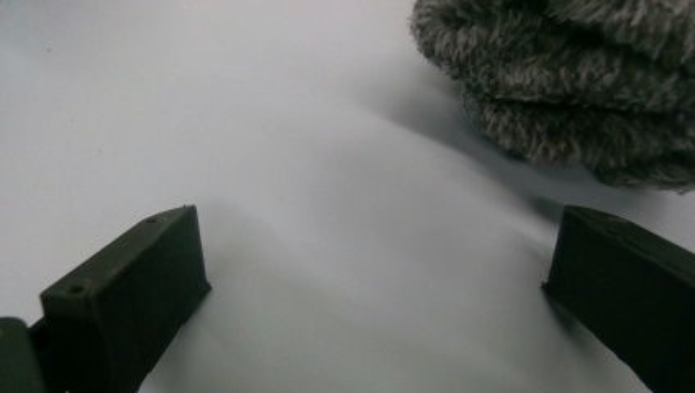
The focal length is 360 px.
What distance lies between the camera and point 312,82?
12.7cm

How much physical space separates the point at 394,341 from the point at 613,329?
4.6 centimetres

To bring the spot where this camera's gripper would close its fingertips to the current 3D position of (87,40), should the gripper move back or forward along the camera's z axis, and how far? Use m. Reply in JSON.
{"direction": "forward", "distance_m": 0.026}

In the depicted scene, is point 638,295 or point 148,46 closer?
point 638,295

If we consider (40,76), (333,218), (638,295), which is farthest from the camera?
(40,76)

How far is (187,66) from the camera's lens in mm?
131

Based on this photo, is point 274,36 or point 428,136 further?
point 274,36

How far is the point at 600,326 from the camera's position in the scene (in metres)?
0.071

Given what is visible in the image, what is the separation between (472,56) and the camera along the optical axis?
93 mm

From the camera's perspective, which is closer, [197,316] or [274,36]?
[197,316]

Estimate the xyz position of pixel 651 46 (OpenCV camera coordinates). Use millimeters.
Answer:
(59, -29, 68)

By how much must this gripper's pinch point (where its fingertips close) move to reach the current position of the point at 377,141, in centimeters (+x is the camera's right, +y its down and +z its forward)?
(0.1, -2.6, 0.3)

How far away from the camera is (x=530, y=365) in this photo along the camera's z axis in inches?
3.40

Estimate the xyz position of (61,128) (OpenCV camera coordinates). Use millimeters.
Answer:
(-97, -23, 120)

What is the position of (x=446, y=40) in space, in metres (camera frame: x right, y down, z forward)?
(0.027, -0.042, 0.094)

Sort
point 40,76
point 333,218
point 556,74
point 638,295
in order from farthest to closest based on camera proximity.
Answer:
1. point 40,76
2. point 333,218
3. point 556,74
4. point 638,295

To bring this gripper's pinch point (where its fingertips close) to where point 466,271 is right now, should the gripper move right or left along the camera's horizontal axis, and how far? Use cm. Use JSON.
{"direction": "right", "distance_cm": 2.4}

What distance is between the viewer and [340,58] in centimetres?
13.2

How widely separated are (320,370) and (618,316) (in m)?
0.065

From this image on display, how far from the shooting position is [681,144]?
7.6 centimetres

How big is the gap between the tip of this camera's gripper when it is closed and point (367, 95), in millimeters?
45

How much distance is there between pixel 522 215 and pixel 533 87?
0.120 feet

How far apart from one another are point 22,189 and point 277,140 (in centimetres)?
8.1

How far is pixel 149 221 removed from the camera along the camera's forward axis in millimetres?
73

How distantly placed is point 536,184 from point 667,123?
36 mm

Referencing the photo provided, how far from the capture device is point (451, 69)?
9.9 centimetres

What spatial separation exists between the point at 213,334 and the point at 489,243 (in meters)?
0.078
